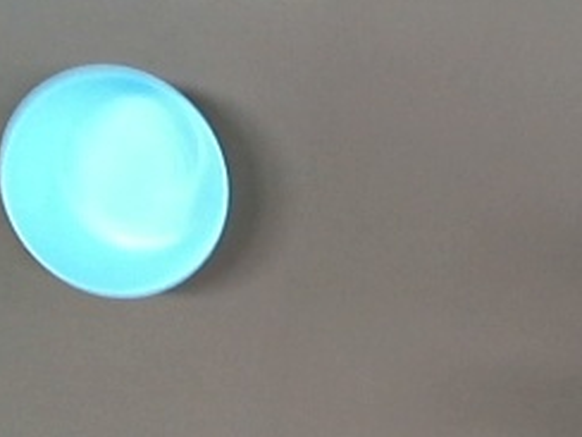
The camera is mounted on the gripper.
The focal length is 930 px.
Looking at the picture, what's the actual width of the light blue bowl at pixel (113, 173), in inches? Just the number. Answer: 4.7
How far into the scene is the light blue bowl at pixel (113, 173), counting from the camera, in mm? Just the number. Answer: 517
